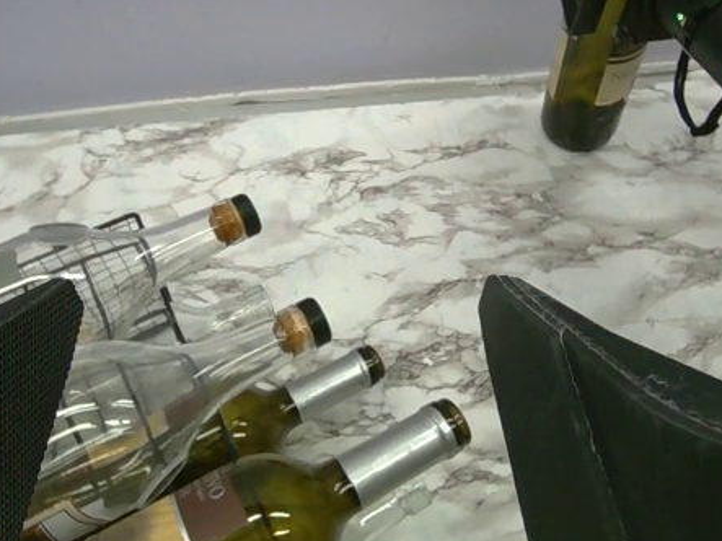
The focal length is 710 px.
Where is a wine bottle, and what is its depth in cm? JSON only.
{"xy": [145, 393], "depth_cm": 37.2}
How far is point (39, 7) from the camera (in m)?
0.694
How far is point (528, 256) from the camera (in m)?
0.619
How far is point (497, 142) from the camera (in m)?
0.711
